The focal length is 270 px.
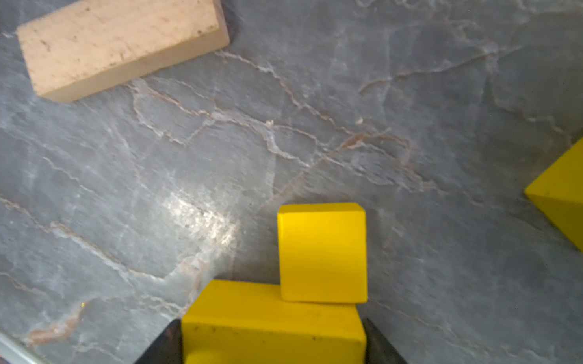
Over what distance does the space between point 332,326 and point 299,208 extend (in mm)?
37

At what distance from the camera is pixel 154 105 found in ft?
0.34

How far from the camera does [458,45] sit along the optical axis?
0.10 m

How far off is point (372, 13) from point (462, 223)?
0.255ft

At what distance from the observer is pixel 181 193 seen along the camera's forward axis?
107 mm

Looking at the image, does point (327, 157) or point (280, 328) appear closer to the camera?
point (280, 328)

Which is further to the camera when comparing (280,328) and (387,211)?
(387,211)

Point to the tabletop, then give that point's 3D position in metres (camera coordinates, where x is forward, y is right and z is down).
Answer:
(255,139), at (0.103, -0.014, -0.016)

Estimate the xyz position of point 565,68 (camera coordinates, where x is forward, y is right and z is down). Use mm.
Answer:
(97, 90, -35)

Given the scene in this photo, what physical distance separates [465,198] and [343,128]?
50mm

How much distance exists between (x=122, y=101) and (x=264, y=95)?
5.9 cm

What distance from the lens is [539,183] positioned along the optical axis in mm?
99

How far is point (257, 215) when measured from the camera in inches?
4.17

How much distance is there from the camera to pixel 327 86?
0.10 meters

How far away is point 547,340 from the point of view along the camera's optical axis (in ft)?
0.35

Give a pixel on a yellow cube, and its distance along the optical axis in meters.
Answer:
[321,252], 0.091 meters

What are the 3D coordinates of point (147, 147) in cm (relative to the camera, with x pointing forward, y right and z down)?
(10.5, -6.0, -1.3)

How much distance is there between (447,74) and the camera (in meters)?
0.10
